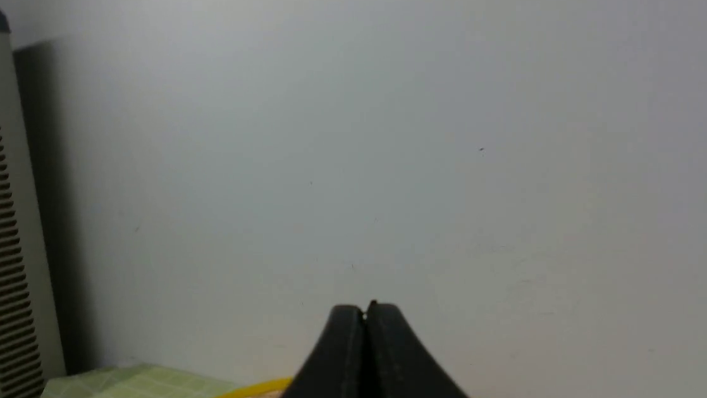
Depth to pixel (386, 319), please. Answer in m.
~0.109 meters.

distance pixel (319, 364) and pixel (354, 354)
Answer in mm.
~7 millimeters.

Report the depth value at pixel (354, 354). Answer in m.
~0.094 meters.

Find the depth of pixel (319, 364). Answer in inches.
~3.6 inches.

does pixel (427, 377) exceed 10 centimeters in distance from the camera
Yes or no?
No.

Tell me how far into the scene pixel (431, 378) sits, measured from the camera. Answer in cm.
~8.5 centimeters.

